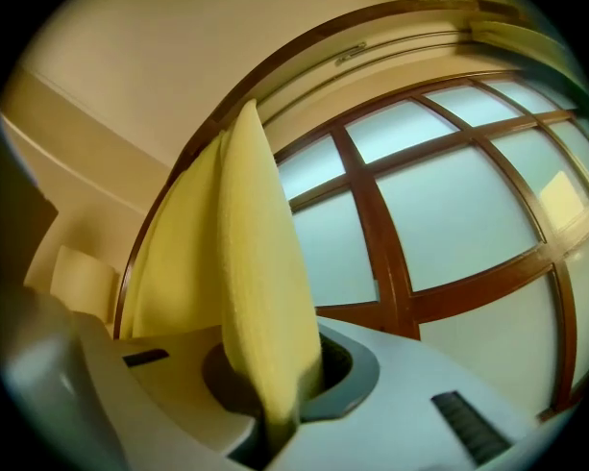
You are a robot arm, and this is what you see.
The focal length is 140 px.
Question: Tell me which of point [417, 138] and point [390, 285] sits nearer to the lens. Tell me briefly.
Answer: The closer one is point [390, 285].

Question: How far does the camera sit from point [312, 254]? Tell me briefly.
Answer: Approximately 29.6 centimetres.

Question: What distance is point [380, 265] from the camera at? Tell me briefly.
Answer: Estimated at 20.0 centimetres.

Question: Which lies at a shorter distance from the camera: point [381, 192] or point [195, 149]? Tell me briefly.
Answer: Point [381, 192] is the nearer one.

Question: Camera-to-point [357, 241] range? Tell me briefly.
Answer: Its depth is about 24.6 centimetres.

